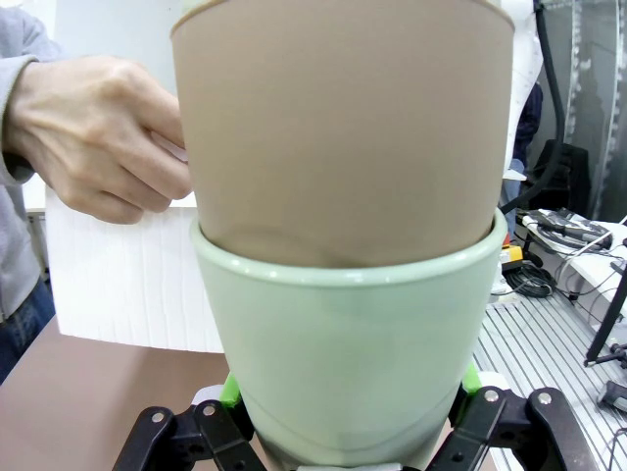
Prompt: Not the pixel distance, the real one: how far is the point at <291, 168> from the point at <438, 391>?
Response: around 6.6 centimeters

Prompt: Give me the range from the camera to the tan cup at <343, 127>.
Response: around 5.5 centimeters

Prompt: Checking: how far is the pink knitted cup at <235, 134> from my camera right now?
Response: not in frame

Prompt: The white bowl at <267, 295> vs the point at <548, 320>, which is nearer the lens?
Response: not visible

